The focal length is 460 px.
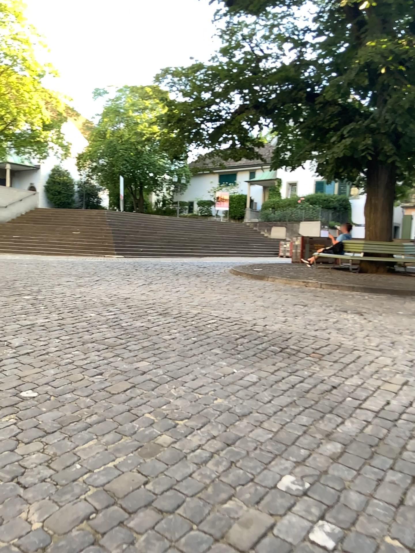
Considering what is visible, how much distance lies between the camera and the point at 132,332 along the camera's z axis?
4723 millimetres

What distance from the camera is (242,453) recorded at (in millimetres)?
2471

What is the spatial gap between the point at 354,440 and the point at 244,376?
112 cm

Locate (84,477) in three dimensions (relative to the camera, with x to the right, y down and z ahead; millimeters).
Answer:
(-584, 989, 2184)

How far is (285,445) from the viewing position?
102 inches

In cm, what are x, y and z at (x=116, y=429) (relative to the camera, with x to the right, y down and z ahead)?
(-52, 93, 266)

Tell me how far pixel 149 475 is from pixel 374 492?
1085 mm

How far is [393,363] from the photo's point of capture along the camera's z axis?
4.10 metres

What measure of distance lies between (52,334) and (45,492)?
2.63m

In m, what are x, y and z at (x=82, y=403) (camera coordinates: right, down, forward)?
(-0.81, 0.87, 2.98)

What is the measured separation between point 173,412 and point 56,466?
844mm

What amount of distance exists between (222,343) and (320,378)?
113cm

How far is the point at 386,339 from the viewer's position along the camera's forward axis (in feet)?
15.9

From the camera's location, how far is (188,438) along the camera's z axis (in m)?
2.60

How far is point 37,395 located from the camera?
10.1 feet

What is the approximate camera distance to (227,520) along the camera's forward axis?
1940mm

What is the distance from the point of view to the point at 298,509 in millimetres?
2039
